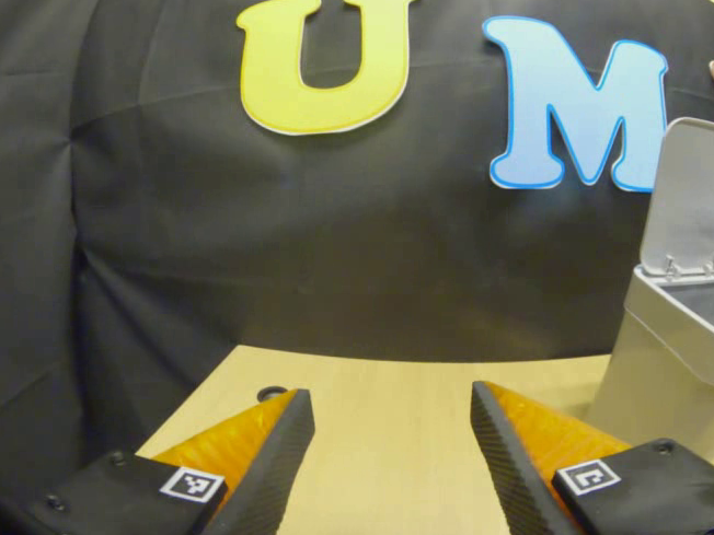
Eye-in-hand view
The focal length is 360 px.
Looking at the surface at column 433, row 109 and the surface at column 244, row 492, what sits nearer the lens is the surface at column 244, row 492.
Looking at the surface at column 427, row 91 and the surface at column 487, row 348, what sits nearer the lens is the surface at column 427, row 91.
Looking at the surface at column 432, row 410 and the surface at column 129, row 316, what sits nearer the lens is the surface at column 432, row 410.
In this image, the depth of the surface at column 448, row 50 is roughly 46.9 cm.
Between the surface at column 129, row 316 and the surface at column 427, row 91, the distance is 86.1 cm.
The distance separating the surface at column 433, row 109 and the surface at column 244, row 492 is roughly 58.4 cm.
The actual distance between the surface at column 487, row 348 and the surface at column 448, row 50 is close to 62.1 cm.
